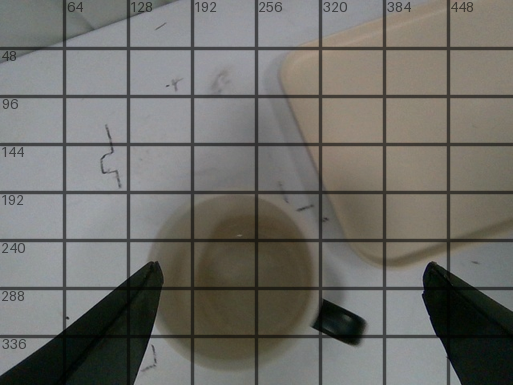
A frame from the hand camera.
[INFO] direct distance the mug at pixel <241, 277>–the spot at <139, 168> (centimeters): 13.7
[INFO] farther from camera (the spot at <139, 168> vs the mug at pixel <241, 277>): spot at <139, 168>
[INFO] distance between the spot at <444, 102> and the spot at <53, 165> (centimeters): 36.4
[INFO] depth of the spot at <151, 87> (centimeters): 32.1
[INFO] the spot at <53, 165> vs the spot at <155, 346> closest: spot at <155, 346>
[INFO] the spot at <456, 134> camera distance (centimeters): 26.6
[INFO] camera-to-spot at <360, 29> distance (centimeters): 30.3
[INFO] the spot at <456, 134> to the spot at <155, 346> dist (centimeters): 29.6
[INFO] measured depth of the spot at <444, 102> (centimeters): 27.6
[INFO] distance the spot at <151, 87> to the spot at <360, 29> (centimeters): 21.2
